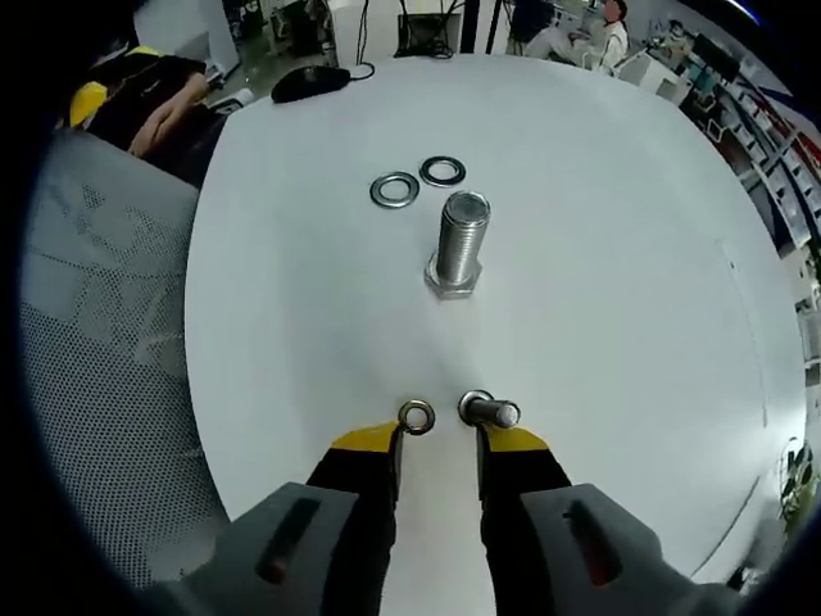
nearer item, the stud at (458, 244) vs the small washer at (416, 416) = stud
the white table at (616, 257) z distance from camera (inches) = 6.6
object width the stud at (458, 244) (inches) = 0.7
